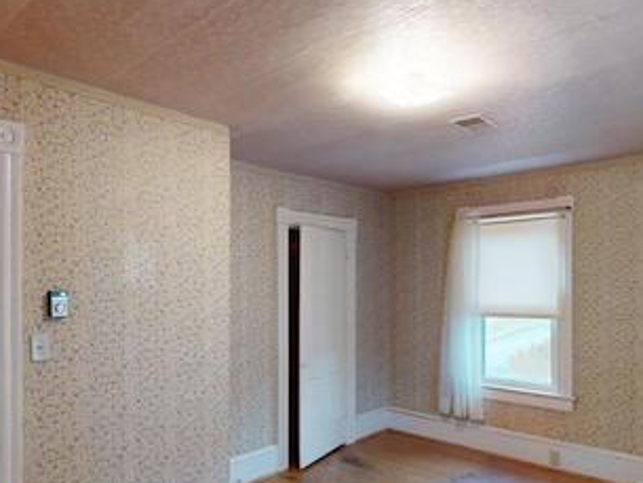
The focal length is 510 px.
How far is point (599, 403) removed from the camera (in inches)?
152

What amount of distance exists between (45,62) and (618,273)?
393cm

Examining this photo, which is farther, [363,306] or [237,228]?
[363,306]

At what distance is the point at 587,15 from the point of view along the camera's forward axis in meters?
1.83

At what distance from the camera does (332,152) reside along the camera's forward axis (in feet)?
12.2

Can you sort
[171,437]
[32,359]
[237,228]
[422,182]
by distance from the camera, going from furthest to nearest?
[422,182]
[237,228]
[171,437]
[32,359]

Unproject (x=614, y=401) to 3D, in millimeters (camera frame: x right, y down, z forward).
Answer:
(2212, 1227, 3809)

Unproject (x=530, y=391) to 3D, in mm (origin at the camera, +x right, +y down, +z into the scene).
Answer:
(1744, 1271, 4211)

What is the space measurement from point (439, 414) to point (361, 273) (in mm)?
1540

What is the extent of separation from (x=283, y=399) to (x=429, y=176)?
227 centimetres

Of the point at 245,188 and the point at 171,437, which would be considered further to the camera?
the point at 245,188

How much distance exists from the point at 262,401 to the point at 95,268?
6.64 ft

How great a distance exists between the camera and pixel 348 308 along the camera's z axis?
4.75m

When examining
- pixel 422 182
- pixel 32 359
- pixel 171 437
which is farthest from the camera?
pixel 422 182

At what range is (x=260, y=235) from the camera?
4.05 metres

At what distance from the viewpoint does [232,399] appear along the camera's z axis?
3771mm

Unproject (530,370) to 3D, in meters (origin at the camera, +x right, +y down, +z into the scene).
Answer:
(1.77, 1.11, 4.30)

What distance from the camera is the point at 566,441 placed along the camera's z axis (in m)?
3.99

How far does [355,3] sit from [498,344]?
356 centimetres

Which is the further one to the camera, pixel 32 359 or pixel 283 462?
pixel 283 462

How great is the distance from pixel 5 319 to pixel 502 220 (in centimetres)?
379

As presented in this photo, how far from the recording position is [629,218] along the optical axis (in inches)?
152

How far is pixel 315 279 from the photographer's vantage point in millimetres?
4385
